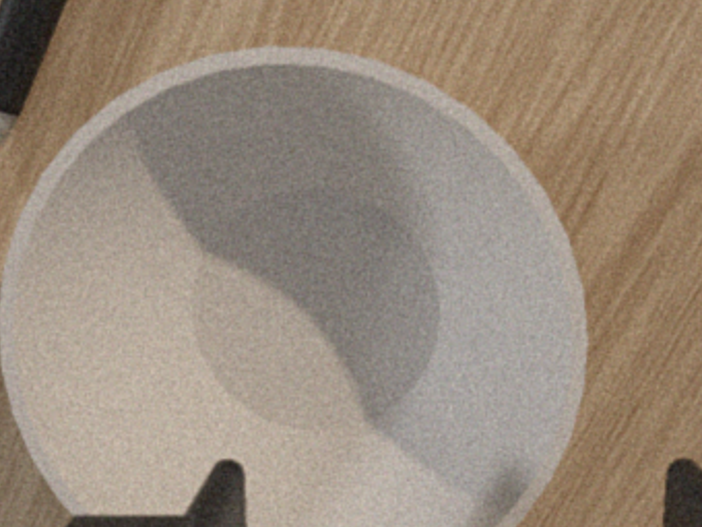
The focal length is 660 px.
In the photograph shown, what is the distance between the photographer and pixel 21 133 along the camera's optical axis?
16.9 centimetres

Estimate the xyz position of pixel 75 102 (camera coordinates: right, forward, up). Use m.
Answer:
(-0.066, 0.167, 0.039)

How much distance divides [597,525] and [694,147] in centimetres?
10.0

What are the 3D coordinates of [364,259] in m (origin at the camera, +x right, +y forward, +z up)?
(0.003, 0.162, 0.001)

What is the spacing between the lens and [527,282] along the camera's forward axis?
0.14m

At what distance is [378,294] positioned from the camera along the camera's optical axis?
0.16m

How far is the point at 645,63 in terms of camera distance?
0.500 ft

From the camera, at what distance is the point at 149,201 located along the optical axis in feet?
0.50

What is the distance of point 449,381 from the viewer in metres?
0.16

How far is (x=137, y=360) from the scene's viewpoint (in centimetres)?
16.1

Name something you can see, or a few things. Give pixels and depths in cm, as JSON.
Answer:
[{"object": "marker", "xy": [32, 7], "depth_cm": 15.3}, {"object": "bowl", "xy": [298, 323], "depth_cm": 16.6}]

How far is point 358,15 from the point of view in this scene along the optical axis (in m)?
0.16
